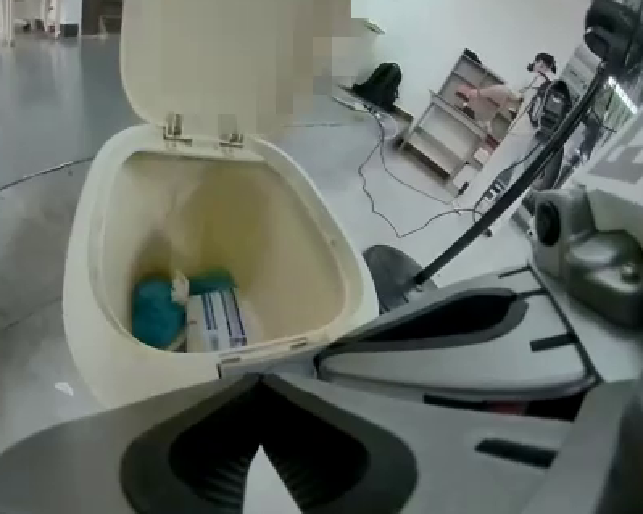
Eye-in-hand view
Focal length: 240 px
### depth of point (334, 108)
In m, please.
1.21 m.

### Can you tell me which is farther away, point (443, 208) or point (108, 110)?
Point (443, 208).

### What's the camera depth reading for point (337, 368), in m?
0.11 m.

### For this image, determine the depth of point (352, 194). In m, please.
1.26 m.

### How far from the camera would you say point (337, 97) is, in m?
1.57 m.

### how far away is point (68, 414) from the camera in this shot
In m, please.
0.23 m.

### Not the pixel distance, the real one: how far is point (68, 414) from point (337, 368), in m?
0.51 m.

